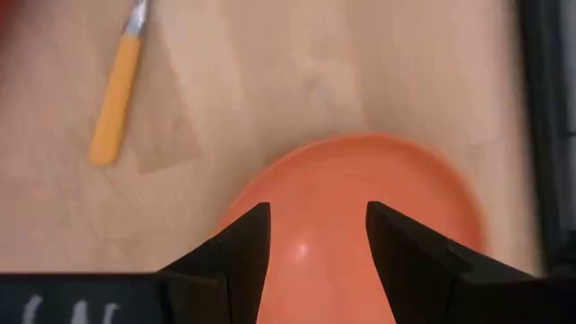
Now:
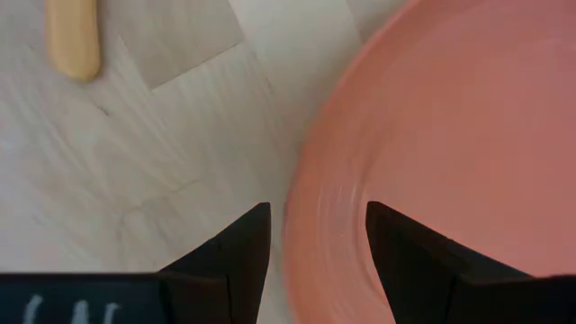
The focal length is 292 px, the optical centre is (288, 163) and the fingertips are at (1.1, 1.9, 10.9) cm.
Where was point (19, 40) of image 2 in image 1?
[71, 140]
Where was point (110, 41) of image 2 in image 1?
[124, 146]
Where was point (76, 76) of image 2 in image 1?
[99, 162]
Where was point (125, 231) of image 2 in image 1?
[104, 254]
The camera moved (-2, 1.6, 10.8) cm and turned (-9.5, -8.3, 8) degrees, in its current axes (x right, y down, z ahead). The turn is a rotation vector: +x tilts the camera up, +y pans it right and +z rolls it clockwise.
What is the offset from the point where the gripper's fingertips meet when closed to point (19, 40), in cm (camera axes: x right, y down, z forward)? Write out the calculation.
Same point in image 1: (71, 140)
Lens distortion: small
Without the rotation = (71, 140) rotated by (9.5, 8.3, -8) degrees = (123, 120)
Parallax in x = 123 - 19 = 104 px
Pixels from centre = 123 - 288 = -165 px
Depth = (focal length × move right - pixels from centre × move ahead) / parallax = (292 × (-2) - (-165) × 10.8) / 104 = (-584 - (-1782)) / 104 = 1198 / 104 = 11.5 cm
Right of the camera = (x - centre x) × depth / focal length = (19 - 288) × 11.5 / 292 = -10.6 cm
Down from the camera = (y - centre y) × depth / focal length = (40 - 163) × 11.5 / 292 = -4.8 cm
From the fingertips = (right, down, depth) - fingertips = (-10.6, -4.8, 11.5) - (1.1, 1.9, 10.9) = (-11.7, -6.7, 0.6) cm
Would closing now pinch that exact spot? no
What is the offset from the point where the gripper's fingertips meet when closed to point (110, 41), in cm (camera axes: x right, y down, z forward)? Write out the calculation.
Same point in image 1: (124, 146)
Lens distortion: small
Without the rotation = (124, 146) rotated by (9.5, 8.3, -8) degrees = (170, 119)
Parallax in y = 119 - 41 = 78 px
Pixels from centre = 119 - 163 = -44 px
Depth = (focal length × move down - pixels from centre × move ahead) / parallax = (292 × 1.6 - (-44) × 10.8) / 78 = (467.2 - (-475.2)) / 78 = 942.4 / 78 = 12.1 cm
Right of the camera = (x - centre x) × depth / focal length = (110 - 288) × 12.1 / 292 = -7.4 cm
Down from the camera = (y - centre y) × depth / focal length = (41 - 163) × 12.1 / 292 = -5.1 cm
From the fingertips = (right, down, depth) - fingertips = (-7.4, -5.1, 12.1) - (1.1, 1.9, 10.9) = (-8.5, -7.0, 1.2) cm
Would closing now pinch that exact spot? no
